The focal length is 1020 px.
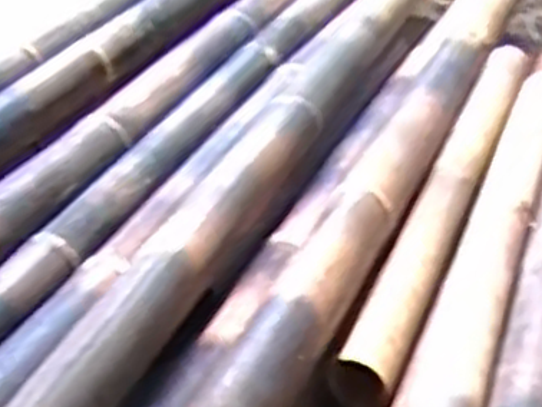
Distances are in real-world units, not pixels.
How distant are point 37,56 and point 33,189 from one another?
0.27 m

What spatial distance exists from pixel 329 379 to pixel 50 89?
0.50 m

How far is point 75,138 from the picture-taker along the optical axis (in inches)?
42.14

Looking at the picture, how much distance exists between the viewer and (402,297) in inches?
35.37

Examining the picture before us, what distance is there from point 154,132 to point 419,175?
11.40 inches

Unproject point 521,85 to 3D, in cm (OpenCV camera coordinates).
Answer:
(29.9, -14.2, 125.5)

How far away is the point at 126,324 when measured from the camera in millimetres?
756

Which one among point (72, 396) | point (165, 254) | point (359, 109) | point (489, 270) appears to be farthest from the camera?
point (359, 109)

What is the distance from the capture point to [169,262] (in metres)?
0.82

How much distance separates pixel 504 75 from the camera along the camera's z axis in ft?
4.12

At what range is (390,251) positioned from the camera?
93.8 cm

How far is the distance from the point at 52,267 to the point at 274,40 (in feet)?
1.88

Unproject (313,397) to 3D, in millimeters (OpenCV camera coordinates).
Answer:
(34, 158, 832)

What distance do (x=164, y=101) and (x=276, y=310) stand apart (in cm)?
44.9

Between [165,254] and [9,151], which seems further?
[9,151]

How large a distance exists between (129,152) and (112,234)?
0.17 meters

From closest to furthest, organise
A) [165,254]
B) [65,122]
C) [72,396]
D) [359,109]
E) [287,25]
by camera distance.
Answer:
1. [72,396]
2. [165,254]
3. [65,122]
4. [359,109]
5. [287,25]

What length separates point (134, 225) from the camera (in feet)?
3.06

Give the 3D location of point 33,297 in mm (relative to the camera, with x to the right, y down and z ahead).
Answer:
(-202, 80, 857)

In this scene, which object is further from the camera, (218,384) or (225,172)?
(225,172)

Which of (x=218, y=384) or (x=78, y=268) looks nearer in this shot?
(x=218, y=384)

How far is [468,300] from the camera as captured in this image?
0.91 meters

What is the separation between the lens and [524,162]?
1.09 metres
